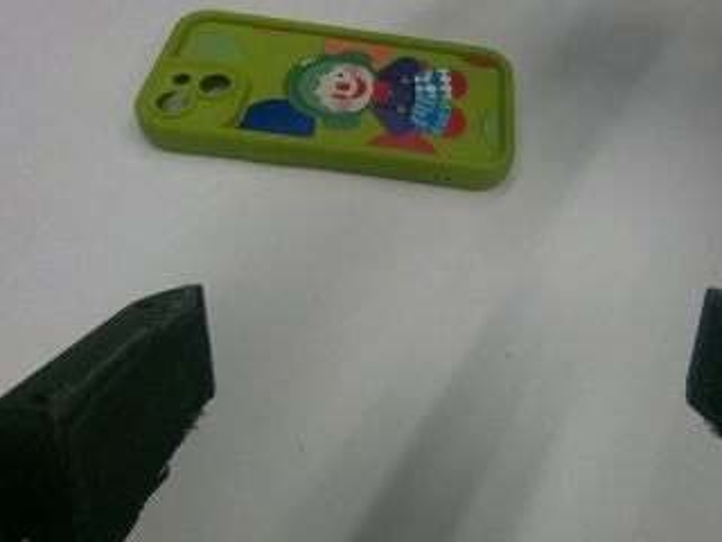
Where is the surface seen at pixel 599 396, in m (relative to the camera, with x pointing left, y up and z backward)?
(-0.079, -0.042, -0.156)

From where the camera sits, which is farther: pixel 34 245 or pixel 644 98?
pixel 644 98

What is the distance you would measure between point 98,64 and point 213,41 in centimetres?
5.3

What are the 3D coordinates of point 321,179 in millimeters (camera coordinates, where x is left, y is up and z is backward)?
(15, 36, -198)

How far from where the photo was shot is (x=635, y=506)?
0.14 metres

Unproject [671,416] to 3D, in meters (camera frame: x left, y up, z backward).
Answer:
(-0.102, -0.048, -0.152)

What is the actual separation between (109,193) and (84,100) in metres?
0.05

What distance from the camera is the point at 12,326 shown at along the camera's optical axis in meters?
0.17

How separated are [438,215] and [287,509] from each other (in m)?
0.11

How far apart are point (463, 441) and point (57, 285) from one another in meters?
0.14

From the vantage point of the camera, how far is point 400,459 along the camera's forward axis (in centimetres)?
14.8

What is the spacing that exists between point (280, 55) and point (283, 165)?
0.06 meters

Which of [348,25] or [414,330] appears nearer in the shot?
[414,330]

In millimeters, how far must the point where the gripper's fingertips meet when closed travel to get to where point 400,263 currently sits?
69

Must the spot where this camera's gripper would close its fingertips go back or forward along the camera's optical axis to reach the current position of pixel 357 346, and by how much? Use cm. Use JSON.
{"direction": "forward", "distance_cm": 5.3}

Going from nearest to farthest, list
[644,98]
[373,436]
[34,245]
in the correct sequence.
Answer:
[373,436]
[34,245]
[644,98]

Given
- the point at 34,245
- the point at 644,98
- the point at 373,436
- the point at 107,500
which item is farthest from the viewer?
the point at 644,98

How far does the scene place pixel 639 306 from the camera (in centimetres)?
17.1

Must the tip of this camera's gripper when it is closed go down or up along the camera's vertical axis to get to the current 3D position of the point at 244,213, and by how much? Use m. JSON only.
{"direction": "up", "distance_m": 0.029}

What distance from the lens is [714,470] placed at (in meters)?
0.14

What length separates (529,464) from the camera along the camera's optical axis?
0.15 m

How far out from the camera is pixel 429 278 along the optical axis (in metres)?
0.18

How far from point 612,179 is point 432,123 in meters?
0.08

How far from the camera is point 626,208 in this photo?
7.55 inches

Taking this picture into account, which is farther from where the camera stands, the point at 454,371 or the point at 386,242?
the point at 386,242

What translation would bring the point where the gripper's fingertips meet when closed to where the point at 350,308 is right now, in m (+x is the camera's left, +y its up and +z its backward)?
(0.023, -0.005, -0.059)

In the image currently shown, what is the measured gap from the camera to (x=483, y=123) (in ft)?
0.66
